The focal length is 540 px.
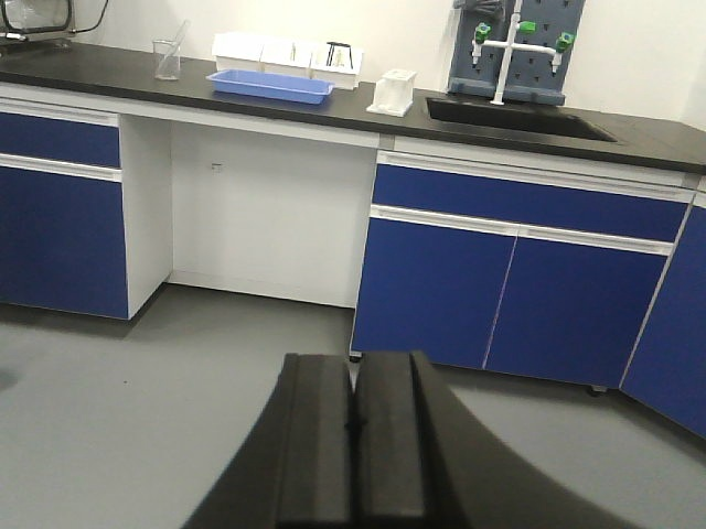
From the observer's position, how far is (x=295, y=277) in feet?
6.30

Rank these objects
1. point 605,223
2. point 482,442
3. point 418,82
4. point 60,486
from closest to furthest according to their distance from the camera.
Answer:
point 482,442 → point 60,486 → point 605,223 → point 418,82

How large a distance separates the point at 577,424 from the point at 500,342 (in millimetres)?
307

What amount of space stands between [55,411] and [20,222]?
0.54 m

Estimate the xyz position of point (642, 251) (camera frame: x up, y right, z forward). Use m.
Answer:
(-0.009, 0.744, 1.413)

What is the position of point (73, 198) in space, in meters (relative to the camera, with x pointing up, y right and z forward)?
(0.134, -0.754, 1.488)

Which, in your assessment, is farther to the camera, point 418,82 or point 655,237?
point 418,82

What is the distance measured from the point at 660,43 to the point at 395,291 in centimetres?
128.1

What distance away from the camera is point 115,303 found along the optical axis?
1608mm

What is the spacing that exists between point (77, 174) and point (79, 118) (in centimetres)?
15.3

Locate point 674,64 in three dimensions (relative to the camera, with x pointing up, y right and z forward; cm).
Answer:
(63.2, 110.3, 188.7)

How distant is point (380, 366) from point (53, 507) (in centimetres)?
128.0

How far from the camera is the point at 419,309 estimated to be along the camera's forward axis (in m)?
1.53

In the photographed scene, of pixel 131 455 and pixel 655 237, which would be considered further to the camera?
pixel 655 237

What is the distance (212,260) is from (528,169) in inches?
43.78

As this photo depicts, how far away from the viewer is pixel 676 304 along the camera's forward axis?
1.41 metres

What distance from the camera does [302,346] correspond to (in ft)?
5.74

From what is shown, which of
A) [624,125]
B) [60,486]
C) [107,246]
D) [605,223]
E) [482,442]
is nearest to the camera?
[482,442]

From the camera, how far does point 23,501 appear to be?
111.8cm

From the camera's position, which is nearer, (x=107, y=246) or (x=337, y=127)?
(x=337, y=127)

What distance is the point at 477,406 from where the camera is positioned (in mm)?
1567

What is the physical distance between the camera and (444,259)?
4.811 ft

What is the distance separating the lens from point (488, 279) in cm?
147.6
